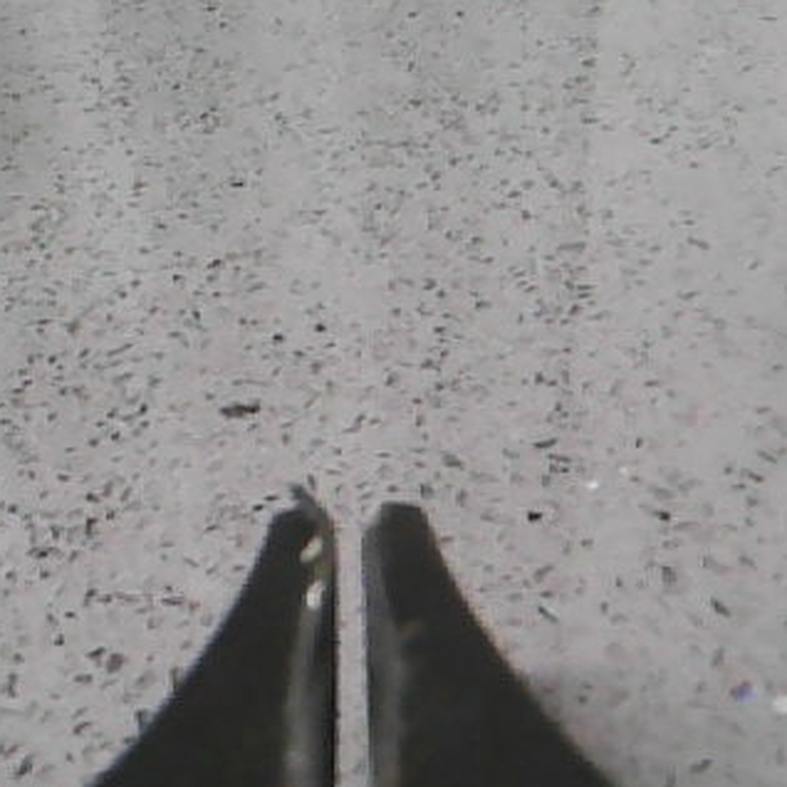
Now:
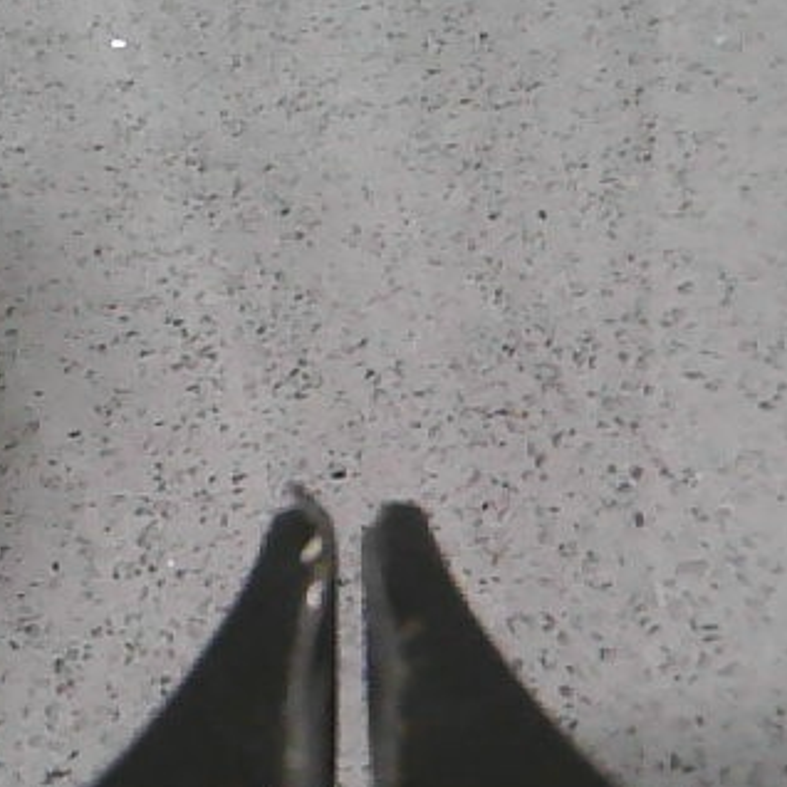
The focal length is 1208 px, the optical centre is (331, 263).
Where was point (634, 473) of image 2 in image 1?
[526, 183]
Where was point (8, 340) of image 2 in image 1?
out of view
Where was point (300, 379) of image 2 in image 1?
[210, 119]
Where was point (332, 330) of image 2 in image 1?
[246, 87]
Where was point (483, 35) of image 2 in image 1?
out of view
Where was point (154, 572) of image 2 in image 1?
[44, 248]
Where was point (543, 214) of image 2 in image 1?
[461, 12]
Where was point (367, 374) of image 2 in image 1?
[276, 116]
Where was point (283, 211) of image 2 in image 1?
[210, 8]
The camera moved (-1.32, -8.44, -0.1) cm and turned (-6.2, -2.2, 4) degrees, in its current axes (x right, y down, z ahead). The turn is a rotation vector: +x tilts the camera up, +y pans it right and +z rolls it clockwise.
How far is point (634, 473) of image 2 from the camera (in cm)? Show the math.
In image 1: (526, 183)
Lens distortion: small
With the camera's turn undone = (526, 183) rotated by (6.2, 2.2, -4) degrees = (566, 34)
Shift in y = 34 - 473 = -439 px
Pixels from centre = 34 - 263 = -229 px
Depth = (focal length · move down - pixels from centre · move ahead) / shift = (1208 · (-8.44) - (-229) · (-0.1)) / (-439) = (-10195.52 - 22.9) / (-439) = -10218.42 / (-439) = 23.3 cm
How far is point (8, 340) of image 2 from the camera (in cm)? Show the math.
In image 1: out of view, so can't triangulate
Estimated depth ≈ 28.8 cm
